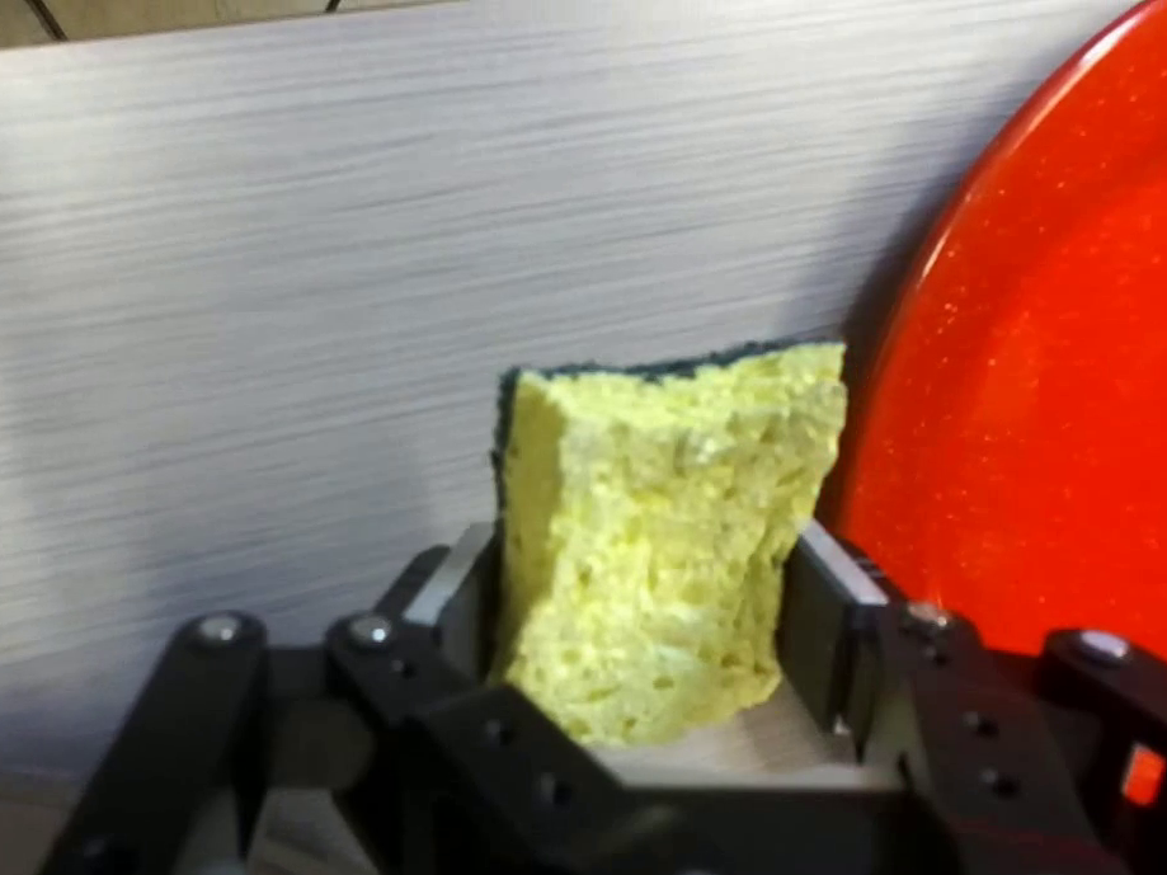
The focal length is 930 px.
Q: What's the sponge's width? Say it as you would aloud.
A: two inches
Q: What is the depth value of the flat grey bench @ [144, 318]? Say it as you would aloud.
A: seven inches
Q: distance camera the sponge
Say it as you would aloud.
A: six inches
